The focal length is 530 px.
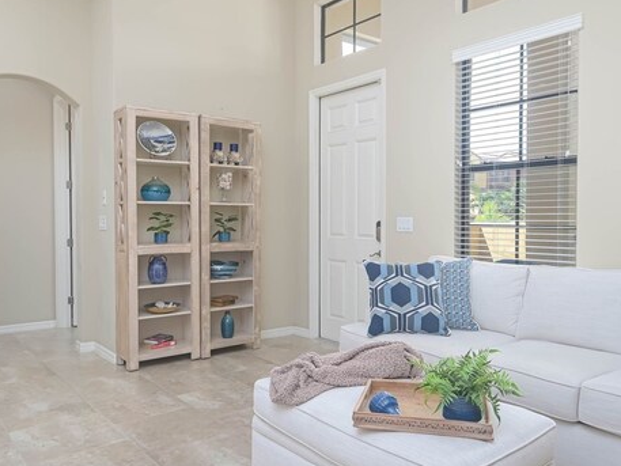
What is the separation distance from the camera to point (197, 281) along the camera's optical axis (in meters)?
4.37

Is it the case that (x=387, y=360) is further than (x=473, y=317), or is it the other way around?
(x=473, y=317)

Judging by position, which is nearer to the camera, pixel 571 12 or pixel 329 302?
pixel 571 12

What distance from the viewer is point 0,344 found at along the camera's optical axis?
485cm

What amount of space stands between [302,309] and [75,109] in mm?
2796

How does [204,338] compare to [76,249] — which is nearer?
[204,338]

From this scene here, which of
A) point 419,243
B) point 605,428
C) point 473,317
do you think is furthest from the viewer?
point 419,243

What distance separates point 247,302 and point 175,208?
106 centimetres

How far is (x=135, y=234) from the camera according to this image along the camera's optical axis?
13.4 ft

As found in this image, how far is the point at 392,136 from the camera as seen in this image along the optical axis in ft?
14.0

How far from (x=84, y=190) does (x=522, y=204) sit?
3505 mm

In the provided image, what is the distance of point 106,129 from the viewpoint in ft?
14.3

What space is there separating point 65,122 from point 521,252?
4524mm

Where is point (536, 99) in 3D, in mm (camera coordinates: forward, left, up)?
(3392, -1429, 846)

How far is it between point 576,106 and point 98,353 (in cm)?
405

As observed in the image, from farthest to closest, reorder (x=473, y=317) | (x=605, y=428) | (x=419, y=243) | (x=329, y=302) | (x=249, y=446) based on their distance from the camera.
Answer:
1. (x=329, y=302)
2. (x=419, y=243)
3. (x=473, y=317)
4. (x=249, y=446)
5. (x=605, y=428)

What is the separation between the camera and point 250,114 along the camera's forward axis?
16.2 ft

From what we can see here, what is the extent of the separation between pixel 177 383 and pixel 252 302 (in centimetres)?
119

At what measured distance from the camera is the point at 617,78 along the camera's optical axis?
2982 millimetres

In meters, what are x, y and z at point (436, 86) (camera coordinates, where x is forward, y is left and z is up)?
(3.91, -0.93, 1.08)

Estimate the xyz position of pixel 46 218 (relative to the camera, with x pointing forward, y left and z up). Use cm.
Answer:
(551, 276, 16)

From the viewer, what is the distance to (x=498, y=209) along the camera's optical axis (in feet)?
11.8

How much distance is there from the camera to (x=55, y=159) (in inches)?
216
